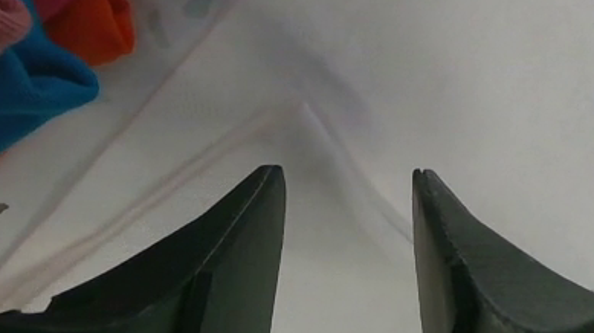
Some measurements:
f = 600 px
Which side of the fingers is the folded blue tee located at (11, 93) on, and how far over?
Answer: Something like 48 mm to the left.
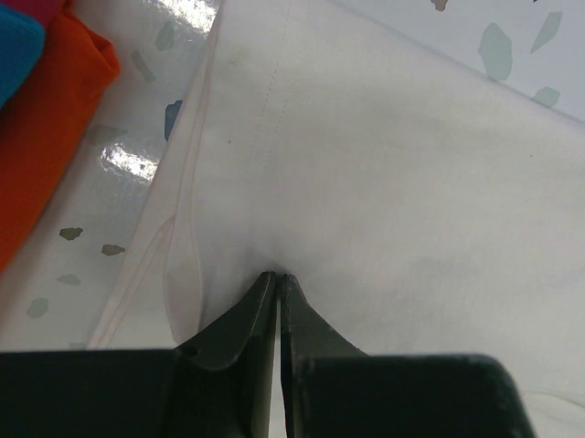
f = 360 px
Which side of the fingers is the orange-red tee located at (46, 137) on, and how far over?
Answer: Something like 69 mm to the left.
